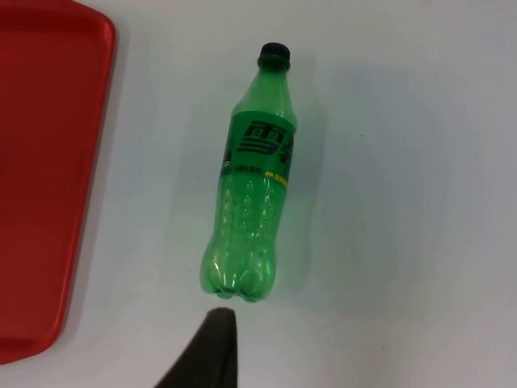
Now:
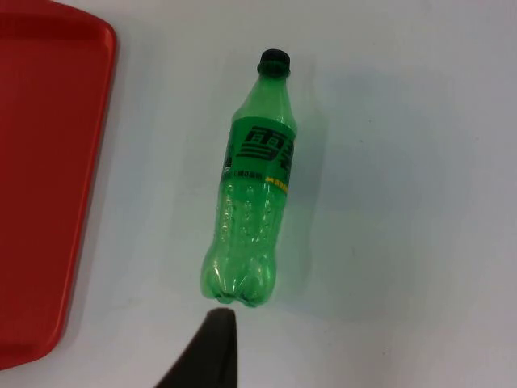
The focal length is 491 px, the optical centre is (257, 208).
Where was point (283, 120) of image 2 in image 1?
[283, 114]
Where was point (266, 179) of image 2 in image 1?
[266, 173]
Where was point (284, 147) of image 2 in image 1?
[284, 141]
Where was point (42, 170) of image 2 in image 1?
[41, 164]
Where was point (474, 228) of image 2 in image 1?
[475, 222]
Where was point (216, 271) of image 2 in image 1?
[216, 266]
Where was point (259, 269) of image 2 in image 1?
[259, 264]
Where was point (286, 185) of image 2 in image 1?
[286, 179]
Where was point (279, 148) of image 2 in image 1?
[279, 142]
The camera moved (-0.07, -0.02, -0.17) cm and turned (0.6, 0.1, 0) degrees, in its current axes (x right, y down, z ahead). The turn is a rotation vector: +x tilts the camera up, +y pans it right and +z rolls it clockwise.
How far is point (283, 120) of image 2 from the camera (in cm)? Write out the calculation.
Same point in image 1: (283, 114)
Lens distortion: small
Corrected for the turn = (283, 114) rotated by (-0.6, -0.1, 0) degrees = (282, 119)
Parallax in x = 282 - 283 = -1 px, too small to triangulate
Estimated depth ≈ 43.4 cm
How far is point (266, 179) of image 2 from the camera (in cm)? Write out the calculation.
Same point in image 1: (266, 173)
Lens distortion: small
Corrected for the turn = (266, 173) rotated by (-0.6, -0.1, 0) degrees = (265, 178)
Parallax in x = 265 - 266 = -1 px, too small to triangulate
Estimated depth ≈ 41.3 cm
